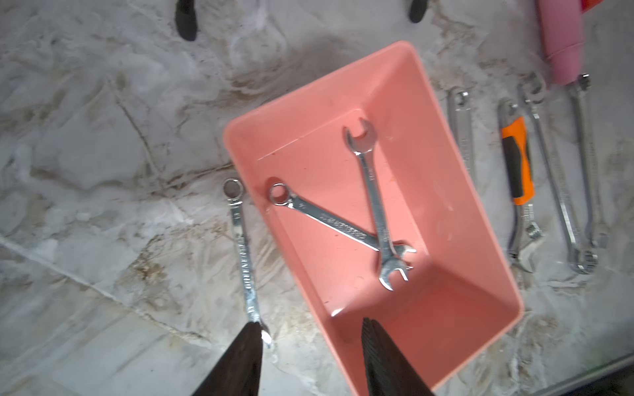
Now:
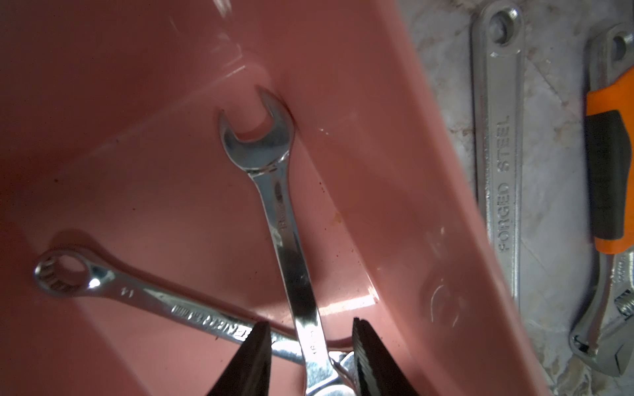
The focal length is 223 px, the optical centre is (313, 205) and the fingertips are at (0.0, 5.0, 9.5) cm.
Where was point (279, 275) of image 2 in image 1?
[367, 205]
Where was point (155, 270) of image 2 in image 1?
[310, 198]
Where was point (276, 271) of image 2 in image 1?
[365, 203]
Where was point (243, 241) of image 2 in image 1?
[351, 187]
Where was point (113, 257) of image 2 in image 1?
[295, 190]
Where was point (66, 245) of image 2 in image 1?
[279, 182]
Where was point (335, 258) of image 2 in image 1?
[392, 199]
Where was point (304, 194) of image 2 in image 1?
[378, 166]
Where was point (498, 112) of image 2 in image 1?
[462, 134]
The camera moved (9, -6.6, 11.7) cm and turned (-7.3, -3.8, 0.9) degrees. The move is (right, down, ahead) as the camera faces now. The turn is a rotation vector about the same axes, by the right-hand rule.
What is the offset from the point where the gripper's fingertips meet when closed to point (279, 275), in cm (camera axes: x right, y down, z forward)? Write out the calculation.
Same point in image 1: (367, 205)
Lens distortion: small
Without the rotation = (367, 205) rotated by (7.3, 3.8, -0.9) degrees = (383, 175)
Parallax in x = 383 - 279 = 104 px
Pixels from centre = 383 - 313 = 70 px
Depth = (focal length × move right - pixels from centre × move ahead) / parallax = (223 × 9 - 70 × 11.7) / 104 = (2007 - 819) / 104 = 1188 / 104 = 11.4 cm
Right of the camera ≈ -1.7 cm
Down from the camera ≈ 3.3 cm
Offset = (right, down, depth) - fingertips = (-1.7, 3.3, 11.4) - (0.0, 5.0, 9.5) = (-1.7, -1.7, 1.9) cm
Between the fingers? no
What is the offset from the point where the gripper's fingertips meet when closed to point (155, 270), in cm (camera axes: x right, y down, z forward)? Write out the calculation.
Same point in image 1: (310, 198)
Lens distortion: small
Without the rotation = (310, 198) rotated by (7.3, 3.8, -0.9) degrees = (325, 169)
Parallax in x = 325 - 155 = 170 px
Pixels from centre = 325 - 313 = 12 px
Depth = (focal length × move right - pixels from centre × move ahead) / parallax = (223 × 9 - 12 × 11.7) / 170 = (2007 - 140.4) / 170 = 1866.6 / 170 = 11.0 cm
Right of the camera ≈ -7.8 cm
Down from the camera ≈ 3.0 cm
Offset = (right, down, depth) - fingertips = (-7.8, 3.0, 11.0) - (0.0, 5.0, 9.5) = (-7.8, -2.0, 1.5) cm
Between the fingers? no
